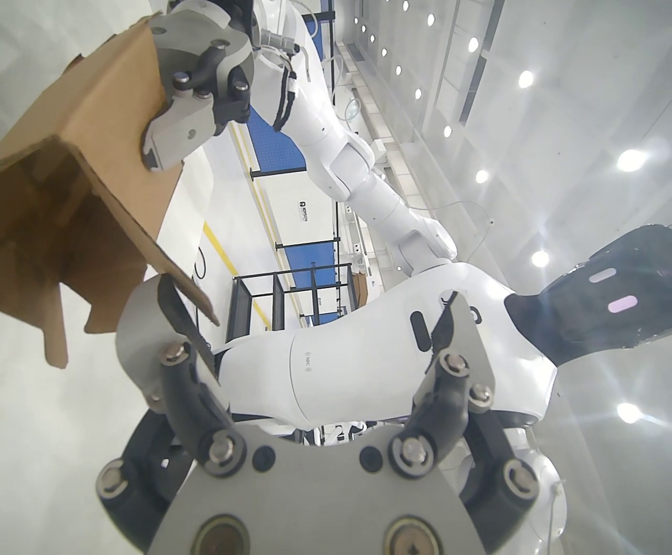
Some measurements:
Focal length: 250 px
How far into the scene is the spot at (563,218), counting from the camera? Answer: approx. 113.4 in
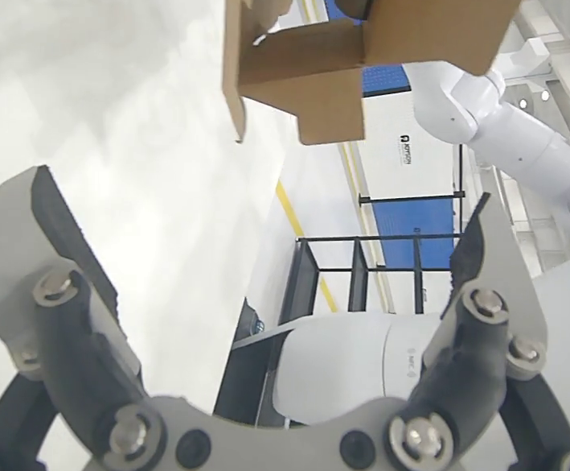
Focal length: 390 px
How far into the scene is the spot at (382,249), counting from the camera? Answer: approx. 151.3 in
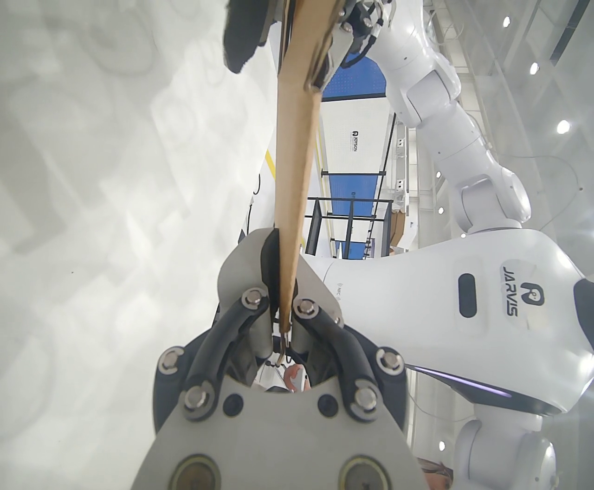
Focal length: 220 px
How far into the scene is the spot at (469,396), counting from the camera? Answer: approx. 13.1 in
